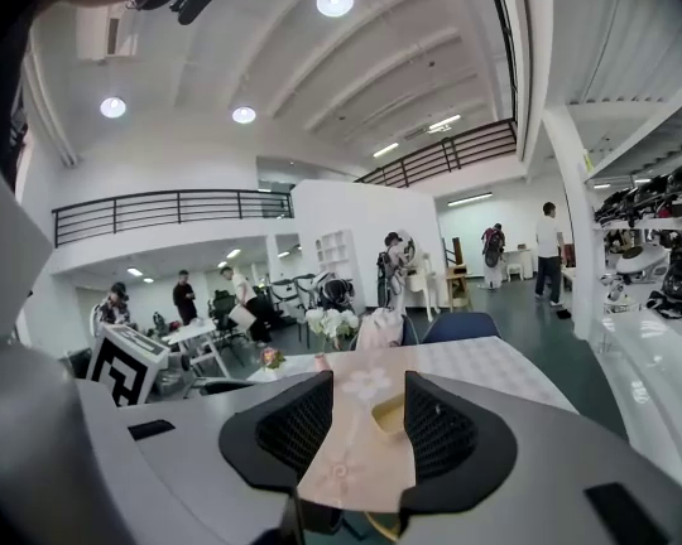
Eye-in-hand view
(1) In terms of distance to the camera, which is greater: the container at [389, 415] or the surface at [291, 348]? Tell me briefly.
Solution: The surface at [291, 348], I'd say.
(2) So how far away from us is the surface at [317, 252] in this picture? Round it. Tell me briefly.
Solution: Close to 4.8 m.
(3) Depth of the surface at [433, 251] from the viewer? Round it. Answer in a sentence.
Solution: I'd estimate 3.0 m.
